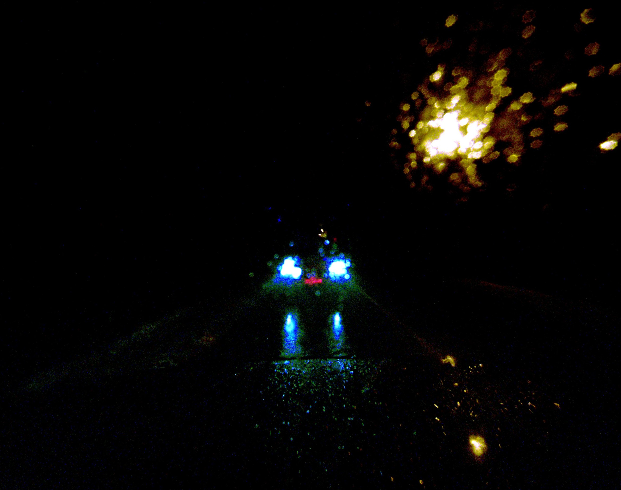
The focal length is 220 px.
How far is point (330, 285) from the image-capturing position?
627 centimetres

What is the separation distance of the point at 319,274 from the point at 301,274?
0.54 meters

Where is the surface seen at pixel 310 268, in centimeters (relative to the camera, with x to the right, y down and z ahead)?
(-4, 63, 645)

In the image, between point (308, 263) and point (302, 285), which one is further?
point (308, 263)

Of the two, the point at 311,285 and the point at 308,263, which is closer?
the point at 311,285

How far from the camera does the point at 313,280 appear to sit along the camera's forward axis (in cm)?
627

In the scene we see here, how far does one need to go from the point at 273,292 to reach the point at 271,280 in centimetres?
286

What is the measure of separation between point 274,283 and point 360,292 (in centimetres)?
413

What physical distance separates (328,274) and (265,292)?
2615 mm

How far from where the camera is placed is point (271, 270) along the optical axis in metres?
14.4

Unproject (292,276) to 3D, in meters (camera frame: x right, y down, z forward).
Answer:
(-0.58, 0.89, 6.58)

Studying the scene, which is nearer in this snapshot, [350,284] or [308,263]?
[308,263]

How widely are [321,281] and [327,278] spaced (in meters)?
0.24

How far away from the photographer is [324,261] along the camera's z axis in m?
7.09

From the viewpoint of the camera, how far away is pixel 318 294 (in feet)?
20.6

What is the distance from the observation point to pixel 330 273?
21.0ft

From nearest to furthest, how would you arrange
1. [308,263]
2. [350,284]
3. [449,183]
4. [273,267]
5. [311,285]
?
[311,285] → [308,263] → [350,284] → [449,183] → [273,267]

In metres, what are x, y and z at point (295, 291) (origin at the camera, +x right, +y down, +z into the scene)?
(-0.46, 1.28, 6.33)

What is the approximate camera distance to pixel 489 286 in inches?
323

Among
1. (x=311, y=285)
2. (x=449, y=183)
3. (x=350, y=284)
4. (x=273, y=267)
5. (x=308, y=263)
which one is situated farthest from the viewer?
(x=273, y=267)

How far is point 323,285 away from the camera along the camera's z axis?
20.5 feet

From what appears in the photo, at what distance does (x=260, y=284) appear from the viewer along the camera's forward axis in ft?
30.5

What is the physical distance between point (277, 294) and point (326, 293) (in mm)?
1689
